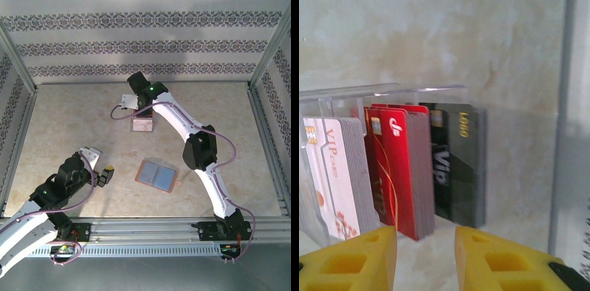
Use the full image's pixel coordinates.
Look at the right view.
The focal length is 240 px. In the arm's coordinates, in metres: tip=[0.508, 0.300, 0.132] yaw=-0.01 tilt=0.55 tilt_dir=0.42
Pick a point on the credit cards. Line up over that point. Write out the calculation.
Credit cards: pixel (404, 176)
Spot straight below the gripper: (374, 182)
Offset right in the picture ≈ 0.015 m
Offset up in the picture ≈ 0.005 m
Picture right, in the arm's axes = (cos(yaw), sin(yaw)) = (cos(-0.01), sin(-0.01)) = (1.000, -0.010)
Picture up, in the arm's axes = (-sin(yaw), cos(yaw)) = (0.010, 1.000)
Move = offset right * picture right + offset up * picture up = 0.015 * (1.000, -0.010) + 0.005 * (0.010, 1.000) = (0.015, 0.005) m
Goal = tip + move = (0.508, 0.300) + (0.015, 0.005) = (0.523, 0.305) m
Length of the move = sqrt(0.015^2 + 0.005^2) = 0.016 m
Lined up to begin with (within 0.02 m)? 0.016 < 0.02, so yes
